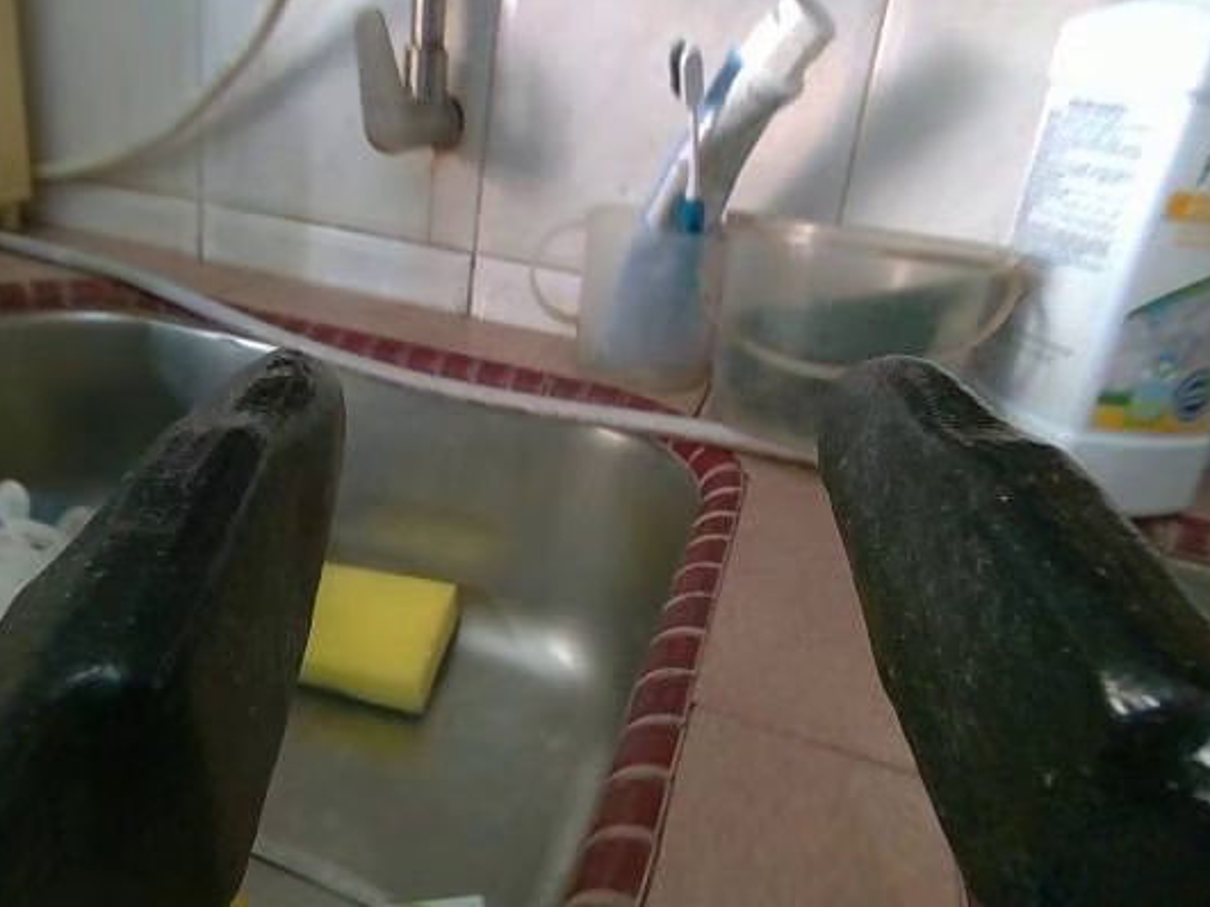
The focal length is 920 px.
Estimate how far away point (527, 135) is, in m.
0.495
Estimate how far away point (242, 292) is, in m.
0.531
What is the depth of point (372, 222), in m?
0.542
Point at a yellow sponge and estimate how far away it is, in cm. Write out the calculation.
Location: (383, 627)
Edge pixels: (366, 700), (394, 575)
Size in pixels = sqrt((394 - 366)**2 + (700 - 575)**2) = 128 px
Real size ~ 6.5 cm
Depth = focal length * real size / size in pixels = 920 * 6.5 / 128 = 46.7 cm
